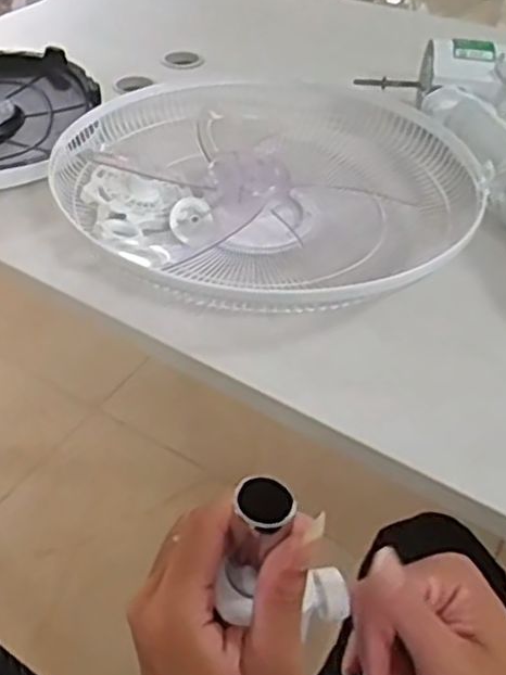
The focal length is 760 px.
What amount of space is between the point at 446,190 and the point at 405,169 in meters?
0.054

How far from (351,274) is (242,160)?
177mm

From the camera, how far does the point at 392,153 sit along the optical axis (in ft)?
3.142

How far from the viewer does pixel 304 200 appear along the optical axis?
0.878 meters

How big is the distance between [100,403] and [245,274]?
35.60 inches

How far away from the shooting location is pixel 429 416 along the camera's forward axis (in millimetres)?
657

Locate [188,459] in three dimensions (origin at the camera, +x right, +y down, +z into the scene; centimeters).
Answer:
(-13.9, 24.7, 158.5)

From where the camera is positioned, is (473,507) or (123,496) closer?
(473,507)

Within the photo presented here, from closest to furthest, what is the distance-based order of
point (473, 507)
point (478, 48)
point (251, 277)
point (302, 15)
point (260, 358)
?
point (473, 507) → point (260, 358) → point (251, 277) → point (478, 48) → point (302, 15)

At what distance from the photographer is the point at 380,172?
942mm

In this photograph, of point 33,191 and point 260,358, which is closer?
point 260,358

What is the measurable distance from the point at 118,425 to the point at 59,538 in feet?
0.965

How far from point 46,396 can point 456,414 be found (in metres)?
1.203

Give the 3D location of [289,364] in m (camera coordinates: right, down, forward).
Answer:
(0.029, 0.021, 0.687)

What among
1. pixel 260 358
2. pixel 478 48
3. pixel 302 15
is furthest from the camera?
pixel 302 15

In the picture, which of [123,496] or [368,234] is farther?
[123,496]

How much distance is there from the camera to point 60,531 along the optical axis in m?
1.403

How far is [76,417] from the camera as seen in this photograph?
5.333ft

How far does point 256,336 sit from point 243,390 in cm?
6.4

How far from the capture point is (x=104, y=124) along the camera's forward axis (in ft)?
3.192

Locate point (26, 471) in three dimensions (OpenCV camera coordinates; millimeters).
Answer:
(-481, 281, 1578)

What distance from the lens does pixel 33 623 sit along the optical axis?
1.377 meters

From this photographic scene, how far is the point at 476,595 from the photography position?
0.388 metres
